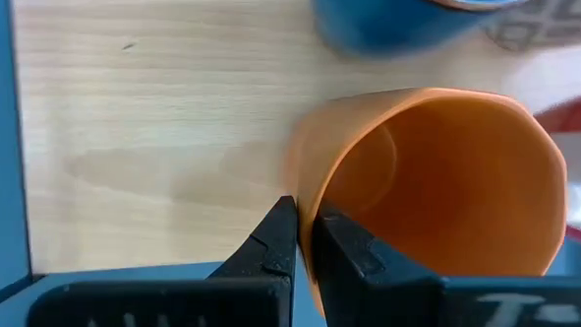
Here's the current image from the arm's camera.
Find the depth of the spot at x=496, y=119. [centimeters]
11.1 centimeters

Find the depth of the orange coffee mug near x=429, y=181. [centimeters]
16.5 centimeters

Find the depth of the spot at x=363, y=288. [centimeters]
6.0 centimeters

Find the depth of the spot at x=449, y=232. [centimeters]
14.7 centimeters

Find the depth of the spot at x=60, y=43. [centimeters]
18.1 centimeters

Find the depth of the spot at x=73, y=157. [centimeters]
18.5 centimeters

